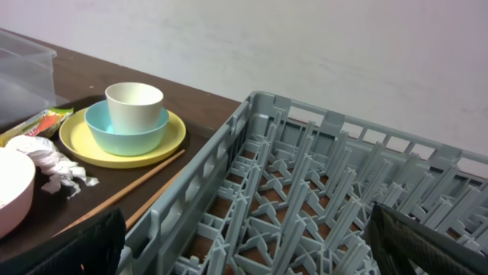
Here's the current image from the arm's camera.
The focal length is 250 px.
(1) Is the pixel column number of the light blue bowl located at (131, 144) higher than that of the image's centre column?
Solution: no
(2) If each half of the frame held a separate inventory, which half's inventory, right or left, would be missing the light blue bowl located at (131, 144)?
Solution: right
